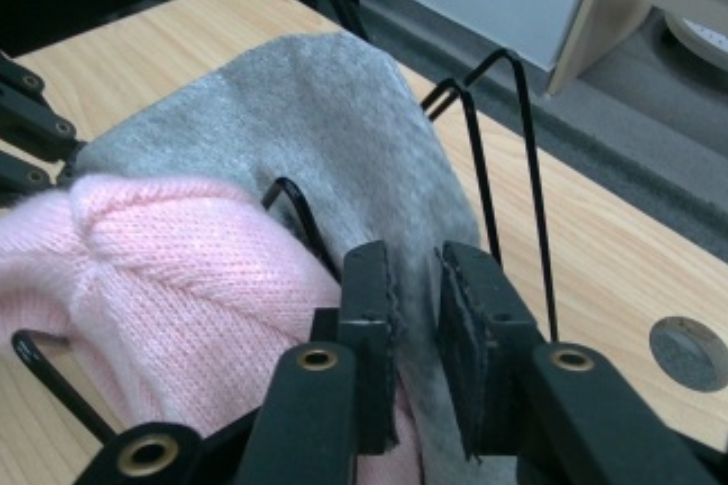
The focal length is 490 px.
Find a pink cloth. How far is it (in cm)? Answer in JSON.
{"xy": [149, 268], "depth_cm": 8.9}
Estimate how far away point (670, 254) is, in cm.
33.7
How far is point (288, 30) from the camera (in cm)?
47.4
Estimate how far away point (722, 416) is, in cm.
27.1
